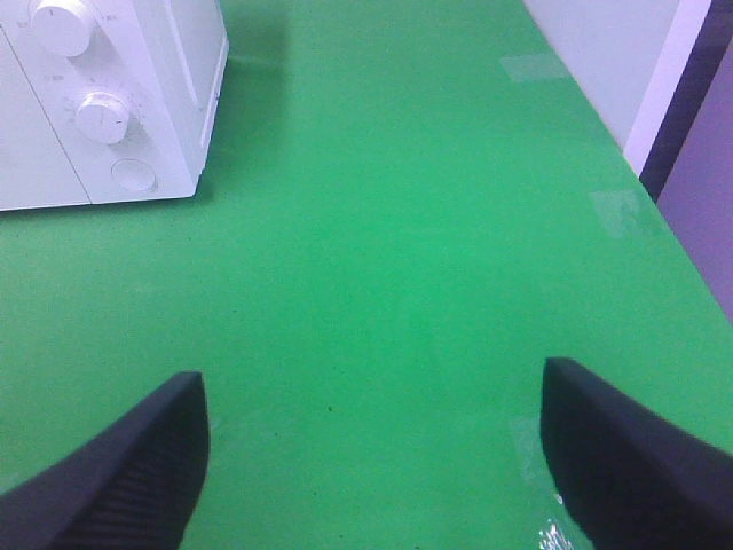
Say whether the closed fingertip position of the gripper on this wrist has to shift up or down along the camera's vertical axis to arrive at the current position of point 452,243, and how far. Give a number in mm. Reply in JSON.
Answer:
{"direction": "up", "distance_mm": 40}

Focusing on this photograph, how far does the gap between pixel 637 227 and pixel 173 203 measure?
0.417m

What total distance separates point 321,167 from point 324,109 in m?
0.100

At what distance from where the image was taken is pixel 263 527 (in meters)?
0.344

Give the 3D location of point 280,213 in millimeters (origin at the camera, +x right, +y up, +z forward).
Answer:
(-80, 36, 523)

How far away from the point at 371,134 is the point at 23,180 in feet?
1.056

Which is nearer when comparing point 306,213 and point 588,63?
point 306,213

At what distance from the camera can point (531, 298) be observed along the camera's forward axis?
452 mm

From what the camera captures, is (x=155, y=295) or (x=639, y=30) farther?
(x=639, y=30)

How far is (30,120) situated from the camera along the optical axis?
17.68 inches

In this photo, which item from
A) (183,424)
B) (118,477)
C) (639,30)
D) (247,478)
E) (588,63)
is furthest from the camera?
(588,63)

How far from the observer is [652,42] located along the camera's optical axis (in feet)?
1.695

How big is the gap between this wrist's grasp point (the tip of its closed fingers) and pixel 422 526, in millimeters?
259

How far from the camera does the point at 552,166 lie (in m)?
0.558

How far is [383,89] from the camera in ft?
2.148

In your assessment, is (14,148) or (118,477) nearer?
(118,477)

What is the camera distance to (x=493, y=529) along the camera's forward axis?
13.36 inches

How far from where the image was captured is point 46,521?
6.7cm

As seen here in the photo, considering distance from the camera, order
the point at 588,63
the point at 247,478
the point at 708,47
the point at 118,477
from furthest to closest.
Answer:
the point at 708,47 > the point at 588,63 > the point at 247,478 > the point at 118,477

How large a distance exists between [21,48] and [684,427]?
20.51 inches

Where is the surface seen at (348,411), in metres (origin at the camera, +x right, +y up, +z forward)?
(-0.013, -0.108, 0.391)

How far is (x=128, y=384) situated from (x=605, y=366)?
0.339 m

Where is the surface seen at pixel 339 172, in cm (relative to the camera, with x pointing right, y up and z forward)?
(-2.7, 7.9, 56.0)

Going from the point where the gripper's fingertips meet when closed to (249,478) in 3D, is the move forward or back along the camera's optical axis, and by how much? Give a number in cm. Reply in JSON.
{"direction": "forward", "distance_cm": 24.3}

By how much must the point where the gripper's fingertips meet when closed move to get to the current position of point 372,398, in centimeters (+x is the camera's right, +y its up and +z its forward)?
(0.4, -6.9, 27.7)

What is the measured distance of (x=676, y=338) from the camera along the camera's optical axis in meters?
0.424

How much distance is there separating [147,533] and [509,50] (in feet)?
2.338
